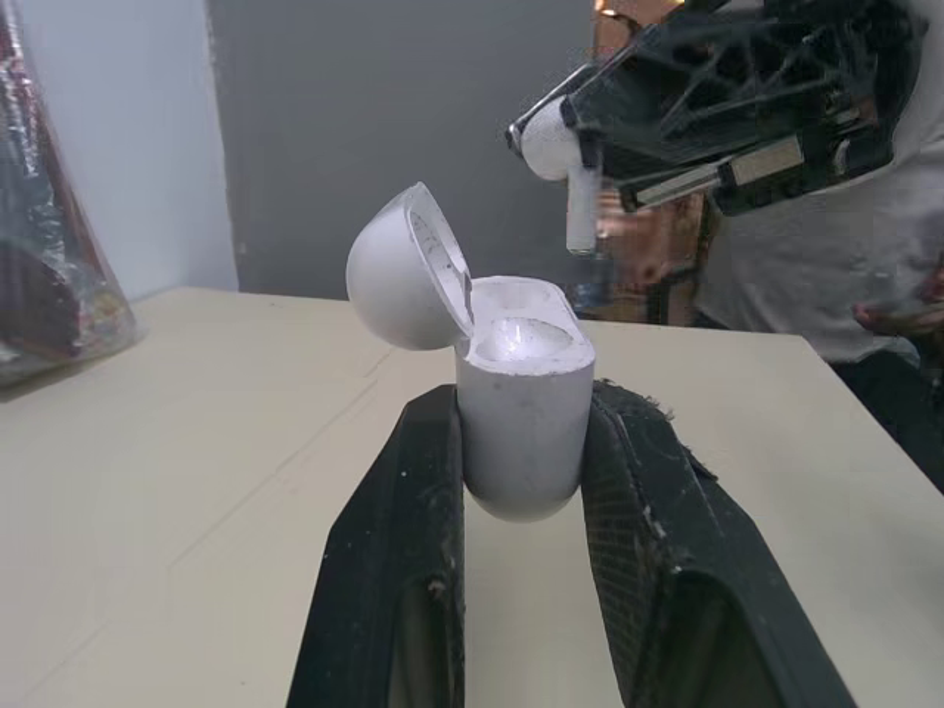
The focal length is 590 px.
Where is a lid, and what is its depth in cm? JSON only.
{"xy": [407, 272], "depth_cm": 8.1}
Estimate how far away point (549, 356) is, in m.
0.080
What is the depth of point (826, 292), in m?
0.995
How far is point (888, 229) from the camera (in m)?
0.922
